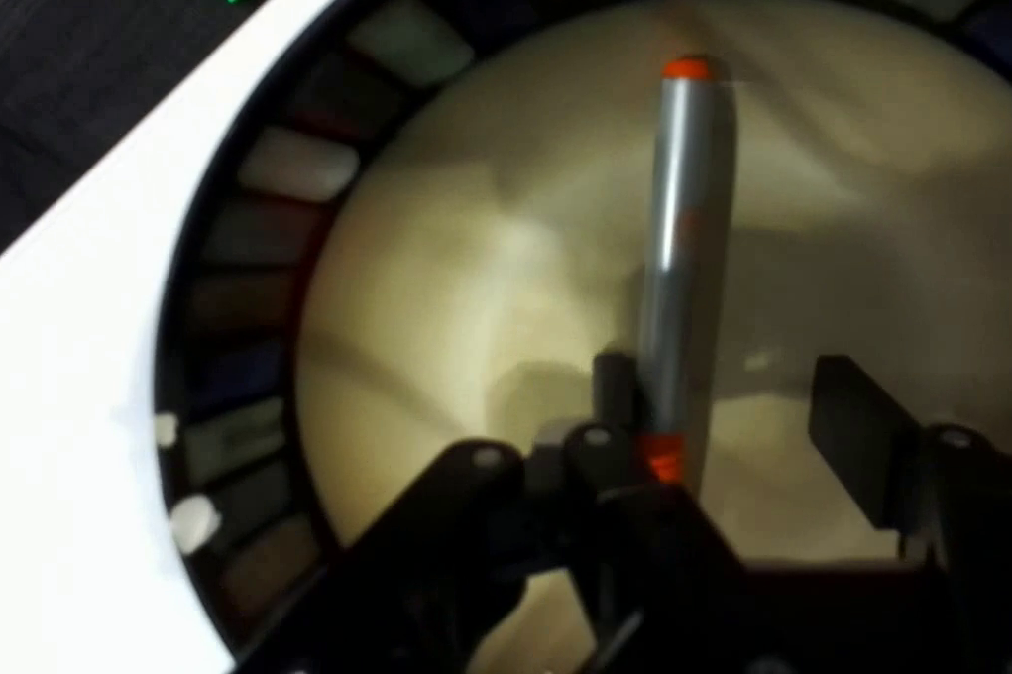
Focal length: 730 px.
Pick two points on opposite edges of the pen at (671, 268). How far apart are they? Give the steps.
Physical size ≈ 1.2 cm
Opposite edges: (646, 266), (699, 271)
Apparent size = √((699 − 646)² + (271 − 266)²) = 53 px
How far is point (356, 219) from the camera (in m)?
0.16
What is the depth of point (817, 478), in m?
0.18
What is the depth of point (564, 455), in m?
0.12
